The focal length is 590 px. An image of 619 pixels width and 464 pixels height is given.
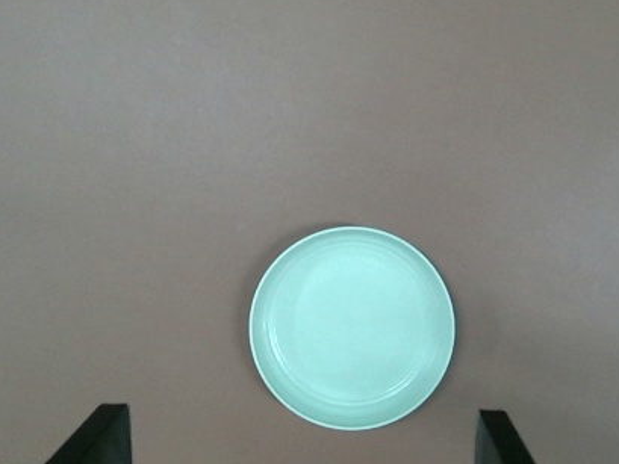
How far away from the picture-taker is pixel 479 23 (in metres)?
0.572

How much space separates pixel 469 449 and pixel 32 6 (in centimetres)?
63.2

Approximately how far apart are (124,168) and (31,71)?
13.6 cm

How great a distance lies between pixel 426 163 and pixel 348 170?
0.078 m

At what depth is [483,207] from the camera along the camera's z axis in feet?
1.913

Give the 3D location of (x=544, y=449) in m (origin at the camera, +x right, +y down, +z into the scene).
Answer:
(0.242, 0.224, 0.594)

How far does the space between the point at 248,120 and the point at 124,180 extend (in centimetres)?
14.0

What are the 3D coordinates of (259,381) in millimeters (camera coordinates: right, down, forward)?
(-50, 153, 606)

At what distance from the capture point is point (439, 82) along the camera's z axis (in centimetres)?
57.8

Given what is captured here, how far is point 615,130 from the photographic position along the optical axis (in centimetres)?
57.1

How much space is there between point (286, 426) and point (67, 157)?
13.90 inches

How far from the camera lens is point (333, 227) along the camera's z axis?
23.35 inches

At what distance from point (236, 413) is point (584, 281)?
0.380 m

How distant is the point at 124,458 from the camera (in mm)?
149

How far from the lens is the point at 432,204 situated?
0.586 metres

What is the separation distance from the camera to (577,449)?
1.943 ft

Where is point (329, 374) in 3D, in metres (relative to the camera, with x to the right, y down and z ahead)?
(0.021, 0.144, 0.597)

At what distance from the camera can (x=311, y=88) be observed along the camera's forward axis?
1.920ft
